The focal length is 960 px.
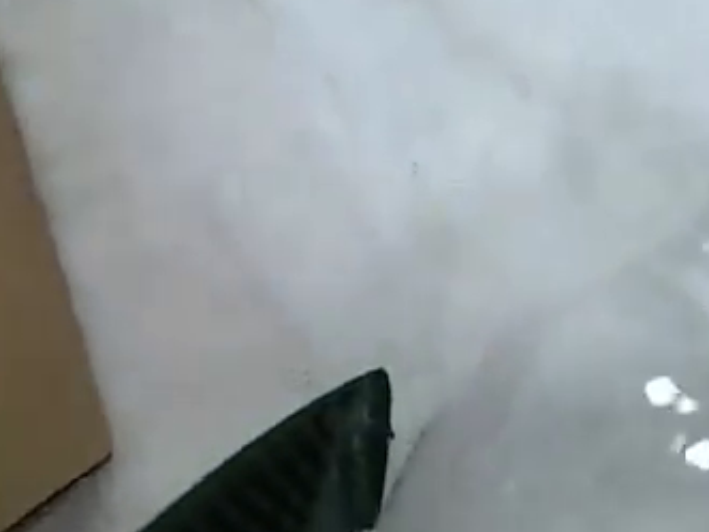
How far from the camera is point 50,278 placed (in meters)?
0.156

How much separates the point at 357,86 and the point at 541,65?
27 millimetres

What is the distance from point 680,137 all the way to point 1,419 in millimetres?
102

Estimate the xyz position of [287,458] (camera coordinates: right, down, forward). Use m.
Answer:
(-0.008, 0.024, 0.119)

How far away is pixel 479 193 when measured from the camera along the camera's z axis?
0.140 m

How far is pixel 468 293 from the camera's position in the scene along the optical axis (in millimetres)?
143

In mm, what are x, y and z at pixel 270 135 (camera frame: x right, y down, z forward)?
(-12, -19, 146)

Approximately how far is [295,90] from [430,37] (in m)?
0.021

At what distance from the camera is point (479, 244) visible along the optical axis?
0.141m

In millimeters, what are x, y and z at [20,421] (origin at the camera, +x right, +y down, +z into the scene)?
(-47, 22, 142)

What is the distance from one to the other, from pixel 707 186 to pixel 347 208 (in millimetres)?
52

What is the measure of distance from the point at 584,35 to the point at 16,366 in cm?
9.3

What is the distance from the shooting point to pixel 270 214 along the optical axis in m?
0.148

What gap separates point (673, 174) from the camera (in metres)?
0.132

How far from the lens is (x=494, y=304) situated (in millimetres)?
142

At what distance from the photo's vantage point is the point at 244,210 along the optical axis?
14.9 centimetres

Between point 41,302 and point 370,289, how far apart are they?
50mm

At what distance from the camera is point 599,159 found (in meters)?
0.134
